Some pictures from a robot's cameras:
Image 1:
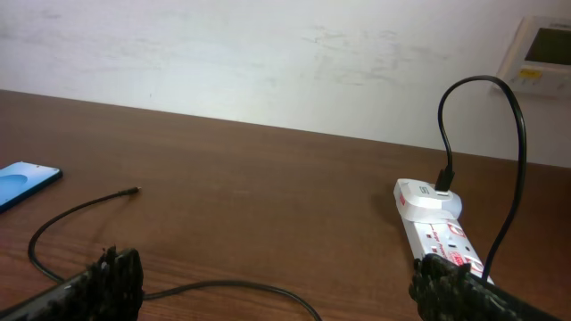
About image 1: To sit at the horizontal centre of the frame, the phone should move right.
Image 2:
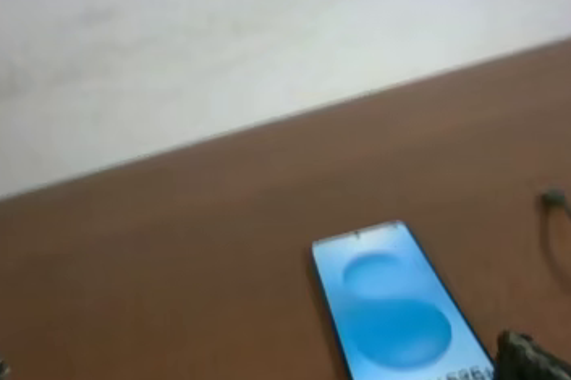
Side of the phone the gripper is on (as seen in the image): left
